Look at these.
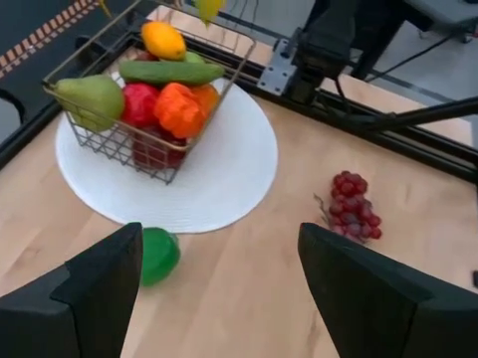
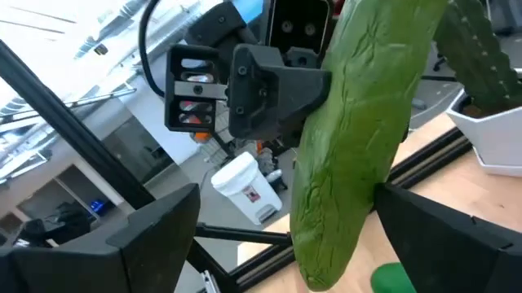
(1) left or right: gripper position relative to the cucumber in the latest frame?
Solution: Left.
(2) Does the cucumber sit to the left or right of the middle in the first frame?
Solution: Left.
